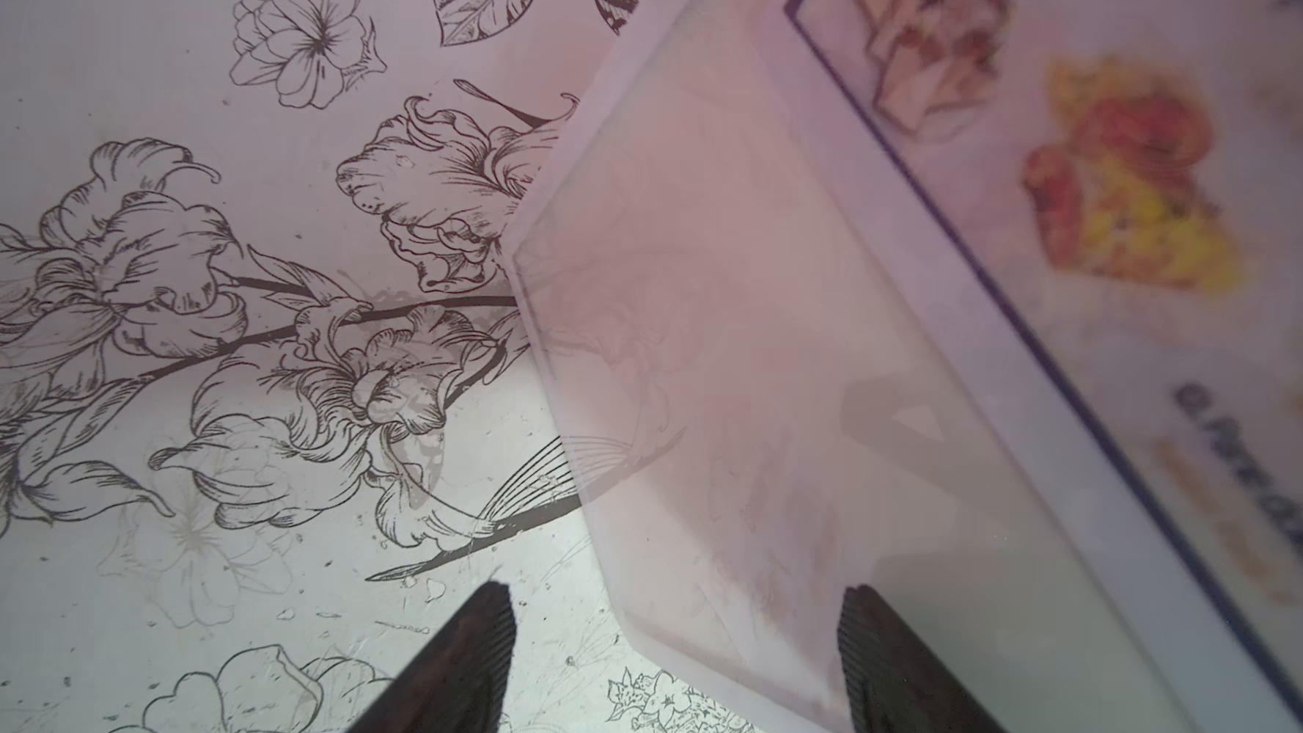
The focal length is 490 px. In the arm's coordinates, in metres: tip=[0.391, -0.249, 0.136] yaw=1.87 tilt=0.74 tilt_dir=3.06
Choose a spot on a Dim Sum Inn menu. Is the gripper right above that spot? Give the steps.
Dim Sum Inn menu: pixel (1122, 80)
Going straight down, the gripper lands at: (594, 528)
Gap right in the picture ≈ 0.030 m
Gap up in the picture ≈ 0.067 m
Picture right, in the arm's axes = (cos(yaw), sin(yaw)) = (cos(1.87), sin(1.87)) = (-0.295, 0.956)
Picture up, in the arm's axes = (-sin(yaw), cos(yaw)) = (-0.956, -0.295)
Move = gap right × picture right + gap up × picture up = 0.030 × (-0.295, 0.956) + 0.067 × (-0.956, -0.295) = (-0.073, 0.009) m
Target = tip + move = (0.391, -0.249) + (-0.073, 0.009) = (0.318, -0.240) m
Length of the move = √((-0.073)² + 0.009²) = 0.074 m
Lined up (within 0.02 m)? 0.074 ≥ 0.02, so no
